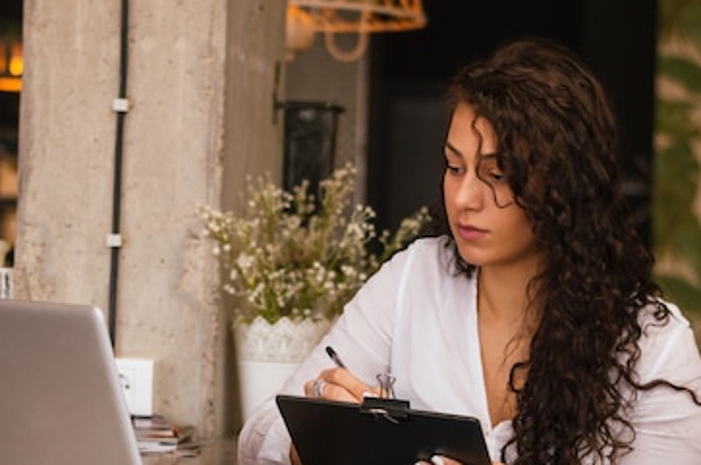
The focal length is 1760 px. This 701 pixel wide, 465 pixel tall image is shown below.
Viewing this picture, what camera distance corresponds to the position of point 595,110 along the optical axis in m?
2.63

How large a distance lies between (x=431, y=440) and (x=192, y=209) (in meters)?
1.38

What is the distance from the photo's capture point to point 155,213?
139 inches

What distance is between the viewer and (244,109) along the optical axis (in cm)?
371

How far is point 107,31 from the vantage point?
3.55 m

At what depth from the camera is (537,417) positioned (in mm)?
2540

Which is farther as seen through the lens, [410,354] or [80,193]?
[80,193]

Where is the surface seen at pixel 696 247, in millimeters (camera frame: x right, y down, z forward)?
(1469, 67, 7556)

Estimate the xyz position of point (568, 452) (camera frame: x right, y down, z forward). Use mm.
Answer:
(310, 313, 2507)

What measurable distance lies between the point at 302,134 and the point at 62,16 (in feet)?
2.65

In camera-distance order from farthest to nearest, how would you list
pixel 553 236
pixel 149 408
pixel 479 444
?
pixel 149 408 → pixel 553 236 → pixel 479 444

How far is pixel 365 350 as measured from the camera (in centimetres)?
279

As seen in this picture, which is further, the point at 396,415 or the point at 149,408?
the point at 149,408

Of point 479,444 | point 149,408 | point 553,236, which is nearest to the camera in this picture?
point 479,444

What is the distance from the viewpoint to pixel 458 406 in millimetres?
2645

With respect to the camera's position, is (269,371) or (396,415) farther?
(269,371)

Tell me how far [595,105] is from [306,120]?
1.61 metres

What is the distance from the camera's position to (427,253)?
2.81 meters

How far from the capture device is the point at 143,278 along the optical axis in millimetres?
3525

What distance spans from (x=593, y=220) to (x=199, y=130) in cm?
113

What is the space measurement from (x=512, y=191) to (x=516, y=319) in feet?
0.73

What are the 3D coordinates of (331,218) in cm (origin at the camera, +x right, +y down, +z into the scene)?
(-4, -3, 358)

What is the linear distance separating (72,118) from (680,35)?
4.58m
